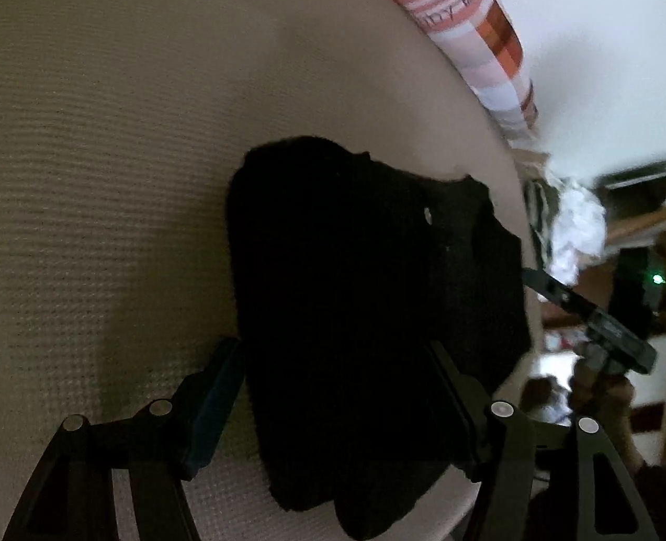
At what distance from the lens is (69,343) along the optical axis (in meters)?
0.082

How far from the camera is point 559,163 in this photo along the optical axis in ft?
3.534

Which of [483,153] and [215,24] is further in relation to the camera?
[483,153]

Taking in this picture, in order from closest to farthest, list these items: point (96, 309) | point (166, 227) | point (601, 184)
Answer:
point (96, 309), point (166, 227), point (601, 184)

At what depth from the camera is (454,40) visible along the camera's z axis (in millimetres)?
413

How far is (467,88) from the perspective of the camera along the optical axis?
0.561 meters

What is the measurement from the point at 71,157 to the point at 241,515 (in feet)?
0.566

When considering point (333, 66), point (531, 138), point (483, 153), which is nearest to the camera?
point (333, 66)

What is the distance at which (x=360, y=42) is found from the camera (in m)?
0.251

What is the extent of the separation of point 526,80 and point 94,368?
31.58 inches

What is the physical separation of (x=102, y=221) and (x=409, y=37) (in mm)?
450

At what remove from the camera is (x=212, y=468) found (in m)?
0.114

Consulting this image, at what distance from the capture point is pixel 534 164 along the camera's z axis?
1054 mm

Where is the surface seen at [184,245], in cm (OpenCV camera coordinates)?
(-6.1, -1.0, 12.2)

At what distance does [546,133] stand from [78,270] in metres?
1.231

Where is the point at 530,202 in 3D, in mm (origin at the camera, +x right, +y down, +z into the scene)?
(699, -233, 967)

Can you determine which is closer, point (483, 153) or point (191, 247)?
point (191, 247)

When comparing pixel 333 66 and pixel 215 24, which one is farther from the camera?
pixel 333 66

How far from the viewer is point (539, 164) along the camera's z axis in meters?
1.056

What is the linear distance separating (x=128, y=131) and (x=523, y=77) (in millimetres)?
728

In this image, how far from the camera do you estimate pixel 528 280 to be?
0.268m

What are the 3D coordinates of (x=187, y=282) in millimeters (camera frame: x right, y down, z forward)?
(-59, 5, 121)

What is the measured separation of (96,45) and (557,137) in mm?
1267
